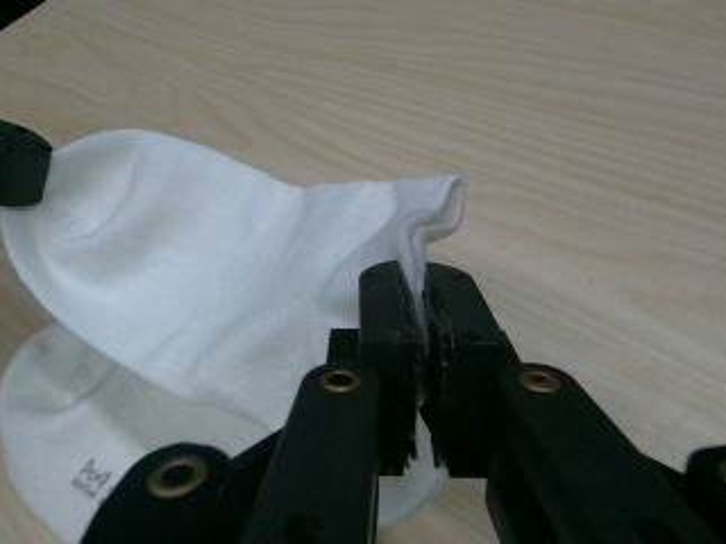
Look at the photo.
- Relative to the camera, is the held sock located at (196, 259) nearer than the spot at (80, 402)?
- yes
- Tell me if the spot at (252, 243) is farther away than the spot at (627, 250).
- no
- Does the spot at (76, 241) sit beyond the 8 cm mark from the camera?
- yes
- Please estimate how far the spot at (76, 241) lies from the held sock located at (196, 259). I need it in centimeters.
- 4.0 cm
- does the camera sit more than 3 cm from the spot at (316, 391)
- yes
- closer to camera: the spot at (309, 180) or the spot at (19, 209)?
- the spot at (19, 209)
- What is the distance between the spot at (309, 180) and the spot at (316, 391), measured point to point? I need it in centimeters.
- 19.1 cm
